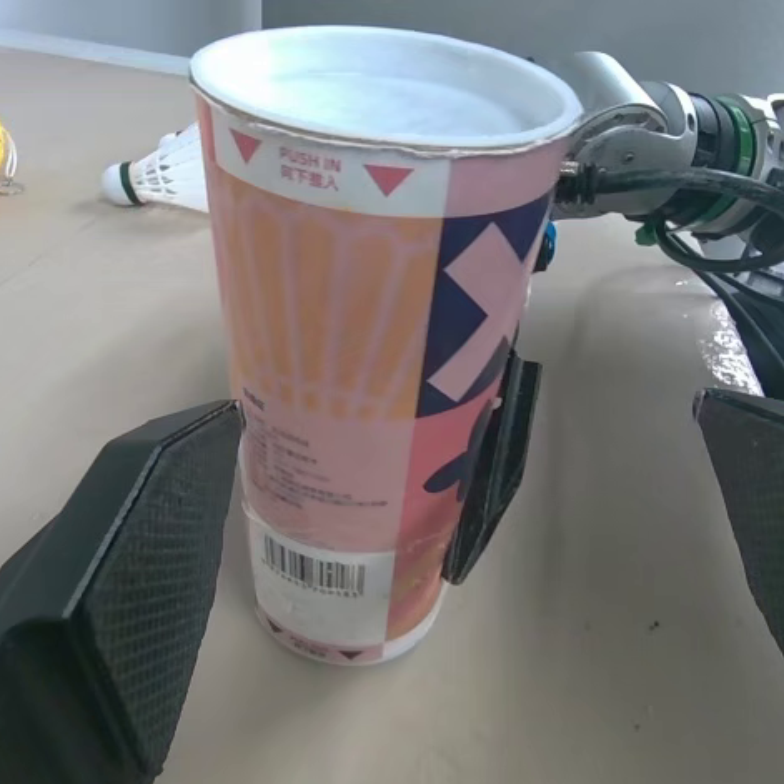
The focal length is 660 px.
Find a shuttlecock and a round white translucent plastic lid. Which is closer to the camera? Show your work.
Shuttlecock: pixel (168, 175), depth ≈ 37.0 cm
Round white translucent plastic lid: pixel (378, 84), depth ≈ 12.9 cm
Compare the depths: 12.9 < 37.0
Answer: round white translucent plastic lid
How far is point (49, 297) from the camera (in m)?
0.32
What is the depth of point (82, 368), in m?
0.28
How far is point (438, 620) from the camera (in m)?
0.21
